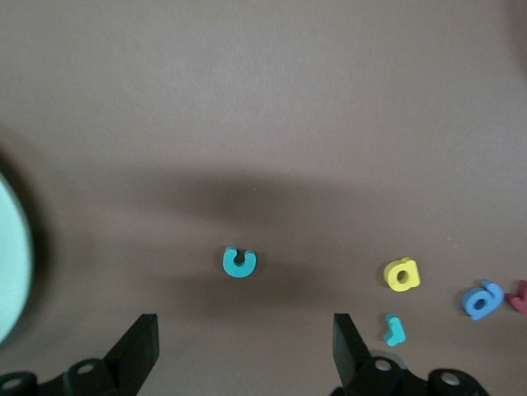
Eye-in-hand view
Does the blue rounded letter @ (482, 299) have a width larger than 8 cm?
Nope.
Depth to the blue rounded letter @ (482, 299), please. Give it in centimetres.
26.7 cm.
